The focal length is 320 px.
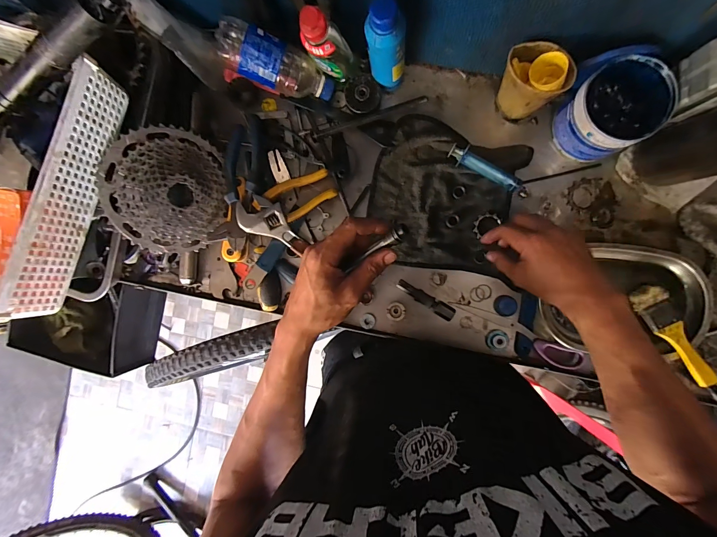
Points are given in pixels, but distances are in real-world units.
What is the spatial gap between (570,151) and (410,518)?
1.616 ft

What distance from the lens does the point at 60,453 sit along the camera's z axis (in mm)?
1483

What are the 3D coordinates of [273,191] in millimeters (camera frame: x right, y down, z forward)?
(-129, -117, 490)

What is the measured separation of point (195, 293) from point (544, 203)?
577 mm

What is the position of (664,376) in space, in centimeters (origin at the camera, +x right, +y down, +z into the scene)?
(30.5, 10.8, 32.3)

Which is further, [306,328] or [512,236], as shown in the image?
[512,236]

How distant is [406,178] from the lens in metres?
0.51

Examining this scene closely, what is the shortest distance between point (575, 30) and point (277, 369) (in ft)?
1.72

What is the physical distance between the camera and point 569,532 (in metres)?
0.16

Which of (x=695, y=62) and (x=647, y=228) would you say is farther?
(x=647, y=228)

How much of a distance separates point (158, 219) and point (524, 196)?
53.4 cm

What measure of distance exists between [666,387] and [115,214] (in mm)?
664

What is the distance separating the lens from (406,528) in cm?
18.7

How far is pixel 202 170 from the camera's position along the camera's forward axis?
47.3 centimetres

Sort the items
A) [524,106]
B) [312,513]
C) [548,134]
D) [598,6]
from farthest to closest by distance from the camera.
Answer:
[548,134] → [524,106] → [598,6] → [312,513]

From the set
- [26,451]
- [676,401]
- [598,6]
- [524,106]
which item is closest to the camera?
[676,401]

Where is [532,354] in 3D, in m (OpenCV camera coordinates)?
(0.257, 0.126, 0.476)

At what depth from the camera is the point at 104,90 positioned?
1.269ft

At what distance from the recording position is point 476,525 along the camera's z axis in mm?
174

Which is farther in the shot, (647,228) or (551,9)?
(647,228)

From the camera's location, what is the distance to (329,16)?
0.42m

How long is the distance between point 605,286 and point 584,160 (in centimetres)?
21.2

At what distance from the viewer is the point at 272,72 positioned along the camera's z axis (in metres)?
0.45
